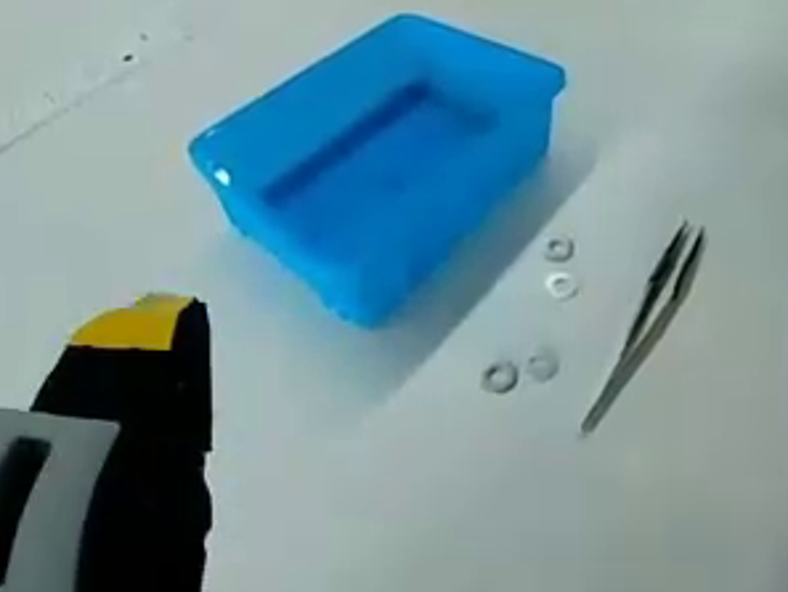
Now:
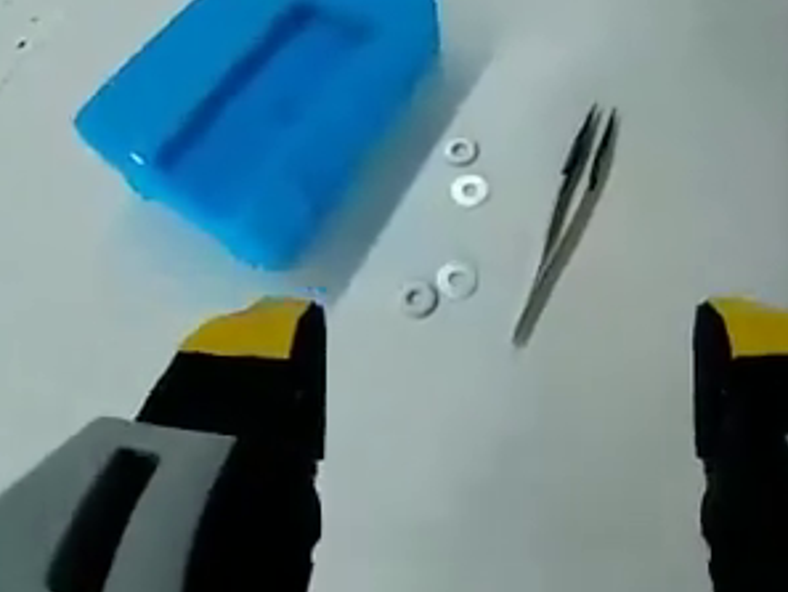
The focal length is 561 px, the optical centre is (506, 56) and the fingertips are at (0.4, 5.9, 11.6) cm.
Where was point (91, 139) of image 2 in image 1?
[202, 167]
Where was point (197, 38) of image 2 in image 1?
[321, 96]
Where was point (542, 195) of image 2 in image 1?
[628, 298]
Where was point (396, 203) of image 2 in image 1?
[490, 285]
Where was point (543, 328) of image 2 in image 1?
[613, 417]
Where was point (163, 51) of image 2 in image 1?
[285, 101]
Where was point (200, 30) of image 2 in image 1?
[322, 89]
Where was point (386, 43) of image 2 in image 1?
[499, 136]
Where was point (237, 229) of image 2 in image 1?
[333, 281]
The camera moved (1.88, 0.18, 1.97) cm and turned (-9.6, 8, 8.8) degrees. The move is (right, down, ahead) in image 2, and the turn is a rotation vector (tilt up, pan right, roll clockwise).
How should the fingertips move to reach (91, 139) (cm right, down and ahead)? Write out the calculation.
In image 1: (202, 167)
Lens distortion: too large to triangulate
Estimated depth ≈ 19.4 cm
Right of the camera ≈ -18.1 cm
Down from the camera ≈ 3.6 cm
From the fingertips = (right, down, depth) - fingertips = (-18.1, 3.6, 19.4) - (0.4, 5.9, 11.6) = (-18.5, -2.3, 7.8) cm
Would the fingertips close on that exact spot? no
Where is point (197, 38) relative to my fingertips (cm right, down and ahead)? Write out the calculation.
In image 1: (321, 96)
Lens distortion: too large to triangulate
Estimated depth ≈ 26.7 cm
Right of the camera ≈ -16.4 cm
Down from the camera ≈ -0.9 cm
From the fingertips = (right, down, depth) - fingertips = (-16.4, -0.9, 26.7) - (0.4, 5.9, 11.6) = (-16.8, -6.8, 15.1) cm
Would the fingertips close on that exact spot? no
